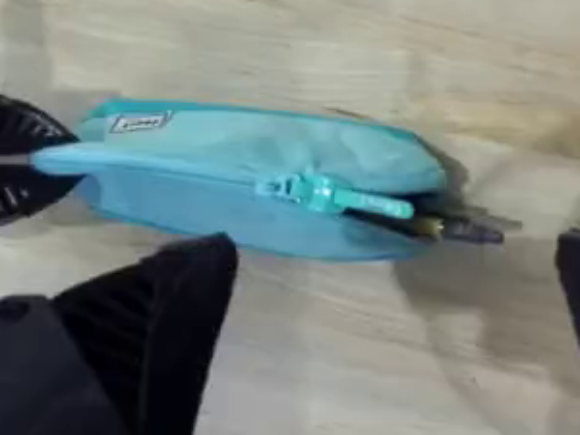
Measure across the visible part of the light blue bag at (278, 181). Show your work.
True size ≈ 19.8 cm
Edges: (38, 151), (410, 198)
Apparent size = √((410 - 38)² + (198 - 151)²) = 375 px
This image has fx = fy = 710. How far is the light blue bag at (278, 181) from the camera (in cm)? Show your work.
Depth = focal length × true size / apparent size = 710 × 19.8 / 375 = 37.5 cm
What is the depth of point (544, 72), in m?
0.424
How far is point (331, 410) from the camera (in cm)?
44.9
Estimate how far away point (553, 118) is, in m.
0.423
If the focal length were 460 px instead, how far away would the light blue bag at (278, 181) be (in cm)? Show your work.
Depth = focal length × true size / apparent size = 460 × 19.8 / 375 = 24.3 cm
